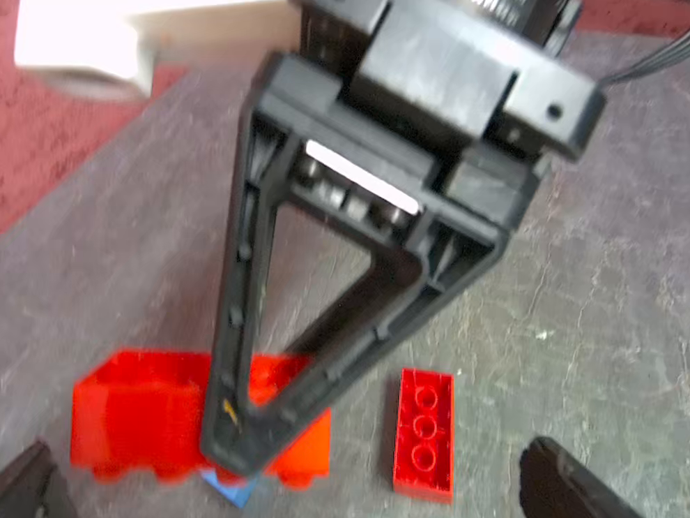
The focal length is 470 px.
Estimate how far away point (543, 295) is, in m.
0.338
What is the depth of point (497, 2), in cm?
11.1
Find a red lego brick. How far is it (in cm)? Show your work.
Location: (422, 454)
Edge pixels: (397, 434), (454, 437)
Span in pixels = √((454 - 397)² + (437 - 434)²) = 57 px
Real span ≈ 3.3 cm
Distance = focal length × real span / span in pixels = 470 × 3.3 / 57 = 27.2 cm
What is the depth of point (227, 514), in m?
0.288
